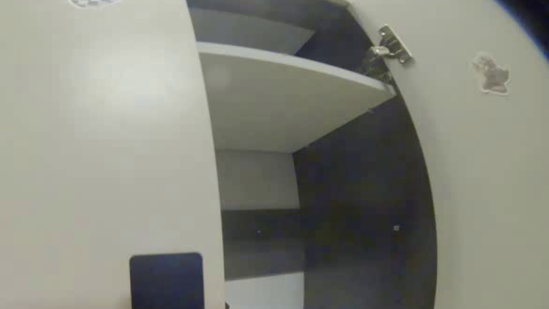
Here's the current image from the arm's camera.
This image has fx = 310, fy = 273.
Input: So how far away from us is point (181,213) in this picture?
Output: 14.9 cm
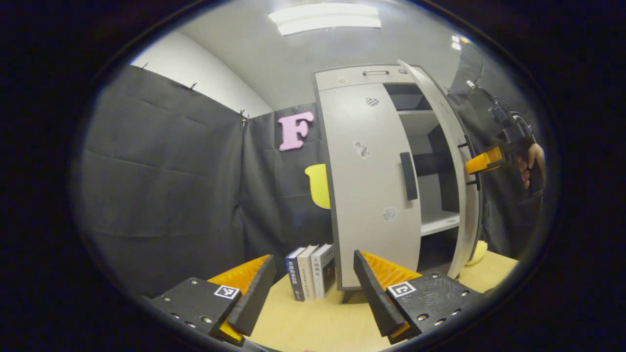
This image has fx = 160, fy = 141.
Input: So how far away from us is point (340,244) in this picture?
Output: 44.9 cm
